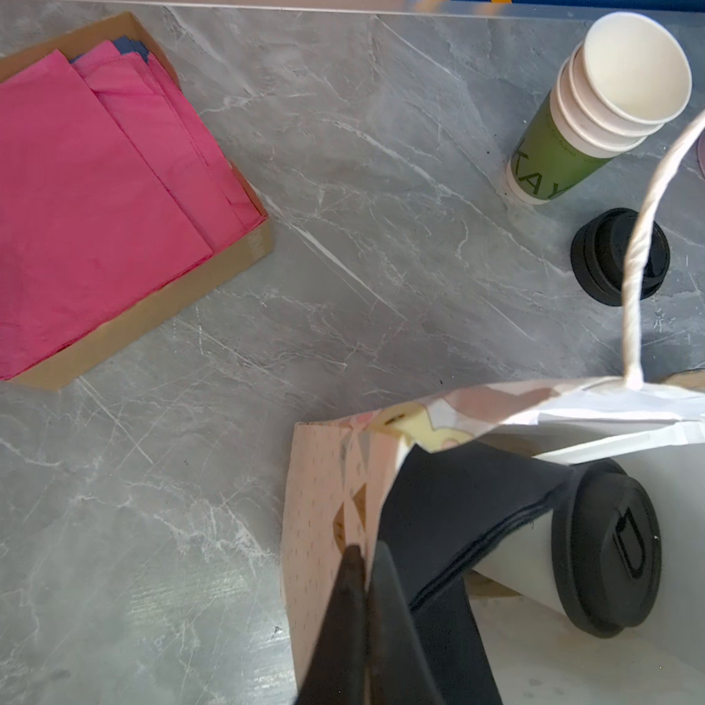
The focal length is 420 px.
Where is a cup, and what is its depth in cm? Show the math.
Pixel: (624, 81)
Opposite edges: (554, 84), (635, 146)
Size in the image = sqrt((635 - 554)^2 + (146 - 84)^2) = 102 px
Real size ≈ 7.8 cm
Depth = focal length * real size / size in the image = 420 * 7.8 / 102 = 32.1 cm
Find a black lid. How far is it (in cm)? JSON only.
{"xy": [602, 239], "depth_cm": 40.2}
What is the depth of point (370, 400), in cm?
36.6
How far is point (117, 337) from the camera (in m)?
0.311
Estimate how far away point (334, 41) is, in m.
0.438
